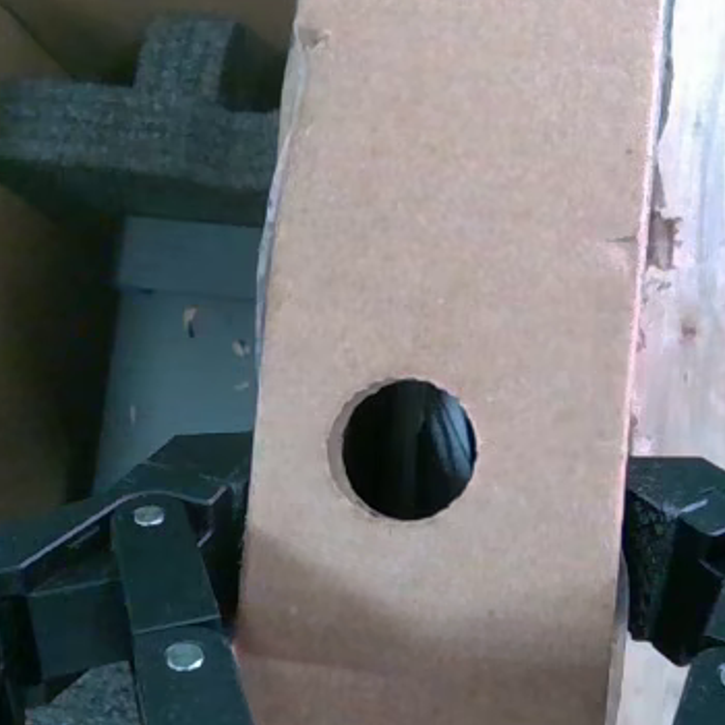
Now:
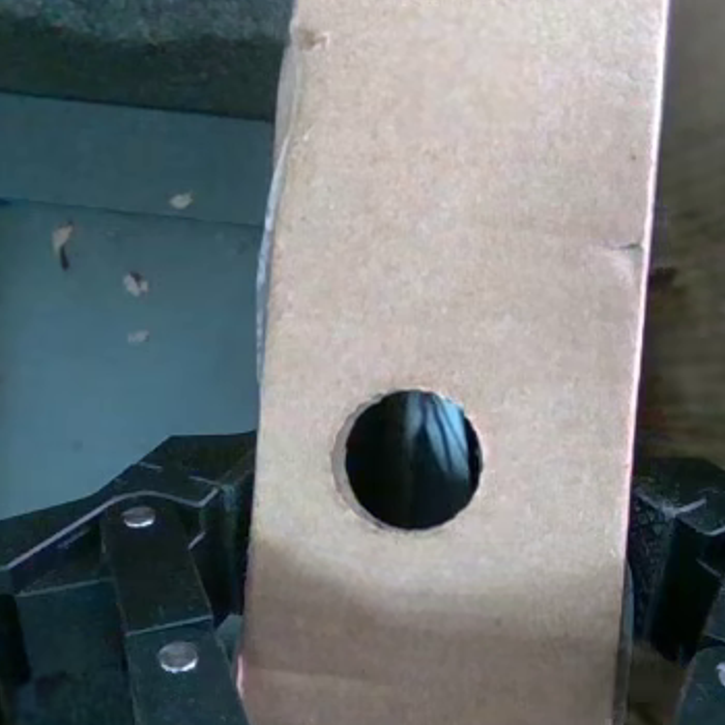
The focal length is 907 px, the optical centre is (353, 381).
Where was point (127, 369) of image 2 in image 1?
[233, 410]
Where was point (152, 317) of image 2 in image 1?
[251, 372]
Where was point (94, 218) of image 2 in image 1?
[213, 302]
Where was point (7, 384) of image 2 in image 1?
[148, 420]
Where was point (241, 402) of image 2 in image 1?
hidden
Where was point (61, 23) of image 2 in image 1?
[200, 179]
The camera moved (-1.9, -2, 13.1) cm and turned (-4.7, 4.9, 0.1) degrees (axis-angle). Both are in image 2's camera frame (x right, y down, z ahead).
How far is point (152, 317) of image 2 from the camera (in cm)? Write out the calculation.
Same point in image 1: (251, 372)
Lens distortion: small
Without the rotation = (251, 372) rotated by (4.7, -4.9, -0.1) degrees = (171, 297)
Disparity in y = 297 − 317 = -20 px
Pixels from centre = 297 − 381 = -84 px
Depth = (focal length × move down − pixels from centre × move ahead) / disparity = (907 × (-2) − (-84) × 13.1) / (-20) = (-1814 − (-1100.4)) / (-20) = -713.6 / (-20) = 35.7 cm
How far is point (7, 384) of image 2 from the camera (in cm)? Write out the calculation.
Same point in image 1: (148, 420)
Lens distortion: small
Without the rotation = (148, 420) rotated by (4.7, -4.9, -0.1) degrees = (65, 346)
Disparity in x = 65 − 7 = 58 px
Pixels from centre = 65 − 353 = -288 px
Depth = (focal length × move right − pixels from centre × move ahead) / disparity = (907 × (-1.9) − (-288) × 13.1) / 58 = (-1723.3 − (-3772.8)) / 58 = 2049.5 / 58 = 35.3 cm
